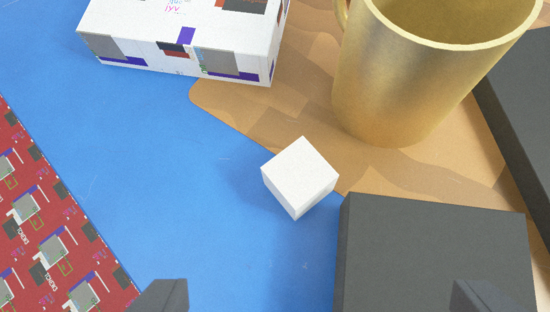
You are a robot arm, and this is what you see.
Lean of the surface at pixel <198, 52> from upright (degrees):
0
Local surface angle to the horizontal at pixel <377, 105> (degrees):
90
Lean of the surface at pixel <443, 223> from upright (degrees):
90
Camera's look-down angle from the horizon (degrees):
68
